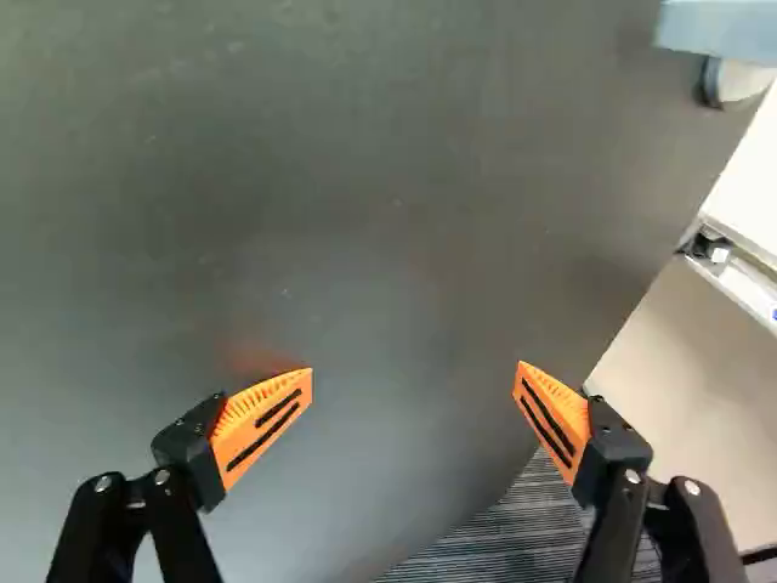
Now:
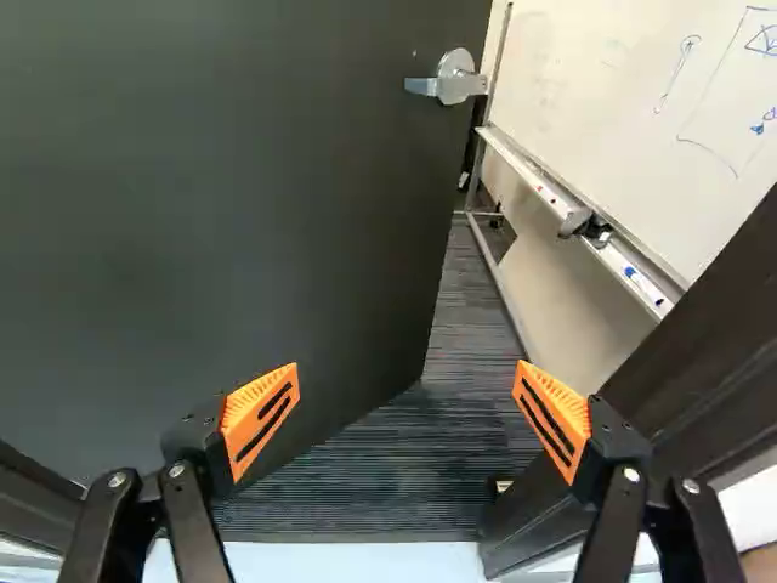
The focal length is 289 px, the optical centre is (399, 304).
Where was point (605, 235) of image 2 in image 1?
[720, 253]
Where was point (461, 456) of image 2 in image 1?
[523, 545]
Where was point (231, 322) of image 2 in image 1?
hidden
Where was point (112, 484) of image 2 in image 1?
on the gripper
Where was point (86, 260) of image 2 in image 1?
out of view
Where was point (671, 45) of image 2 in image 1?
out of view
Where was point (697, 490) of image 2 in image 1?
on the gripper
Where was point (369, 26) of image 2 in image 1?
out of view
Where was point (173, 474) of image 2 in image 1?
on the gripper
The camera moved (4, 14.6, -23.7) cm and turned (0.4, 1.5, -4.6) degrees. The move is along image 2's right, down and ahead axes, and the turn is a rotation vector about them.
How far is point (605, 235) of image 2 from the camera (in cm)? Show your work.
In image 1: (720, 253)
Lens distortion: too large to triangulate
Estimated depth ≈ 77.4 cm
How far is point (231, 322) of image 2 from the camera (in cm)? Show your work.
In image 1: hidden, so can't triangulate
Estimated depth ≈ 54.8 cm
